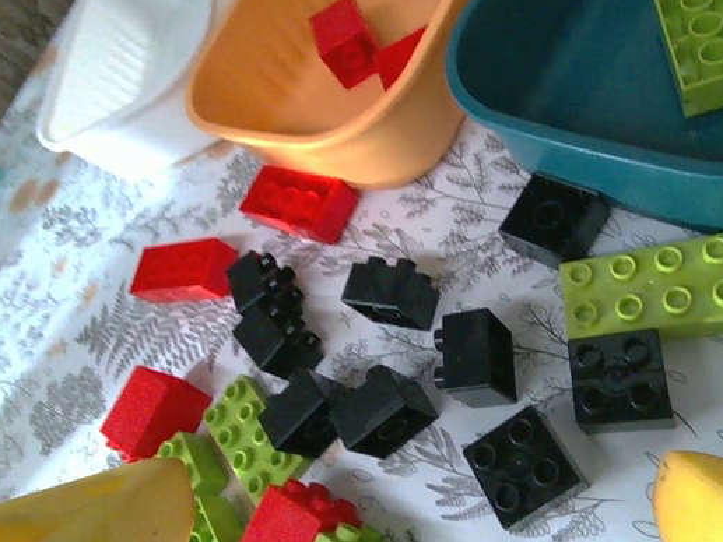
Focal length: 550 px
1. Which way should the wrist camera pan, right or left, to push the eight-stud lime-green brick at x=687, y=288 out of the image soonest?
A) right B) left
B)
2. Hauling the eight-stud lime-green brick at x=687, y=288 over to the small black plastic brick at x=522, y=467, which side of the eight-stud lime-green brick at x=687, y=288 is the trailing side, right or left?
A) right B) left
A)
